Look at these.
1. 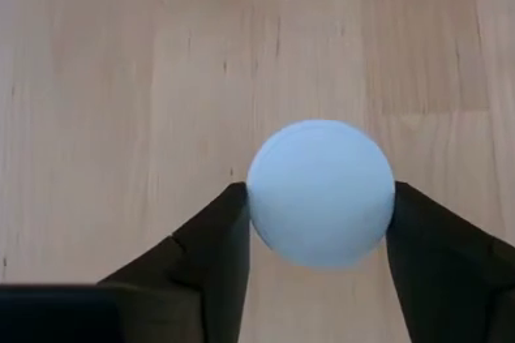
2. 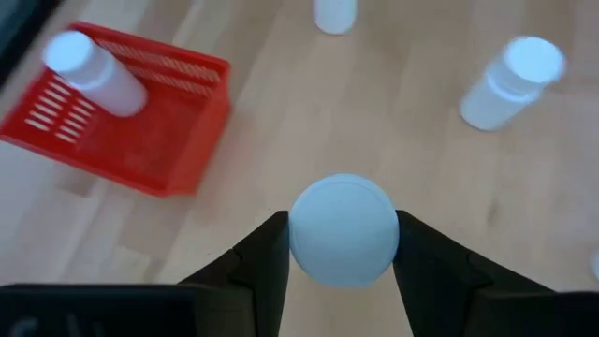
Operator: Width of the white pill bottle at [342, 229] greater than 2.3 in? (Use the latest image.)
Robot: No
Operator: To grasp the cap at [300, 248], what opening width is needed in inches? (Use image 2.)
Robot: 1.3 in
